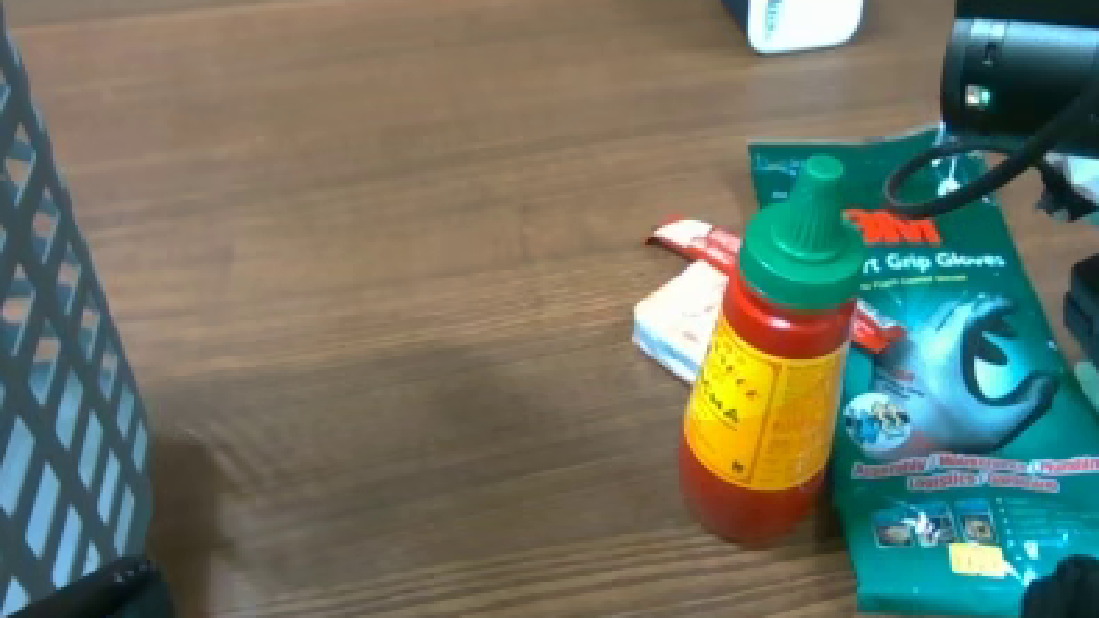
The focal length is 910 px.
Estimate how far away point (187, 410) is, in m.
0.43
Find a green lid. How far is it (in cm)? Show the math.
Location: (799, 243)
Opposite edges: (741, 251), (849, 225)
Size in the image = √((849 - 741)² + (251 - 225)²) = 111 px
Physical size ≈ 3.6 cm
Depth = focal length × physical size / size in the image = 910 × 3.6 / 111 = 29.5 cm
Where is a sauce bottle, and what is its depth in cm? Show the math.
Location: (763, 407)
Opposite edges: (715, 332), (845, 364)
Size in the image = √((845 - 715)² + (364 - 332)²) = 134 px
Physical size ≈ 4.7 cm
Depth = focal length × physical size / size in the image = 910 × 4.7 / 134 = 31.9 cm
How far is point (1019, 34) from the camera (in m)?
0.29
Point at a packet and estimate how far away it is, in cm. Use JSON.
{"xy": [986, 491], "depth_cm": 38.5}
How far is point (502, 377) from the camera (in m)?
0.45
